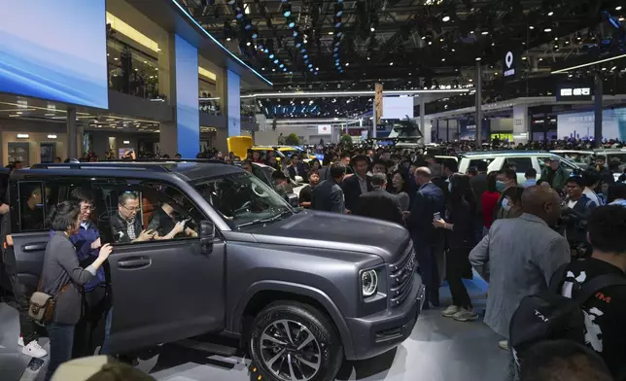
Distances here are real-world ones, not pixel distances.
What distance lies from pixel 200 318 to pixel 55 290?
1157 mm

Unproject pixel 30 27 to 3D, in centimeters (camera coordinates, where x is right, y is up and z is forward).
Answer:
(-510, 294, 874)

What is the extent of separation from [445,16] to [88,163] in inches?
641

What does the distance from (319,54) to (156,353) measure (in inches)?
976

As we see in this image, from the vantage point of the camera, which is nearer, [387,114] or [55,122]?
[55,122]

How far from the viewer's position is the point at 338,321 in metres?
3.77

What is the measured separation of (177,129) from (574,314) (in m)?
17.2

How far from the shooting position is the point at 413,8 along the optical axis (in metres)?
23.3

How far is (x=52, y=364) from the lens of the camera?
3.55 metres

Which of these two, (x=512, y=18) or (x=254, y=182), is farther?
(x=512, y=18)

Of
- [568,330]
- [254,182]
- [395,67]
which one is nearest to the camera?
[568,330]

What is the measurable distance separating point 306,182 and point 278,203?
9744 mm

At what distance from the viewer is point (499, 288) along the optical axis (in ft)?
11.5

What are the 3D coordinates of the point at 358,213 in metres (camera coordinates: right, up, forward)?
(0.58, -0.29, 6.16)

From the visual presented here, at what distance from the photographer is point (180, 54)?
17828 mm

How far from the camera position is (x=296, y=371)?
13.1ft

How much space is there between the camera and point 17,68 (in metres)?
8.36

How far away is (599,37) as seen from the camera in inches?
813

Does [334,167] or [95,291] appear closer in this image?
[95,291]

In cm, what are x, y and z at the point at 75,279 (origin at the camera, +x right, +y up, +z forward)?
(-171, -64, 349)

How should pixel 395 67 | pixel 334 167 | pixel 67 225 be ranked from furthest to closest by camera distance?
pixel 395 67 → pixel 334 167 → pixel 67 225

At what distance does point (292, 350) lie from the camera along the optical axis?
394 centimetres

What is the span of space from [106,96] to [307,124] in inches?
2459
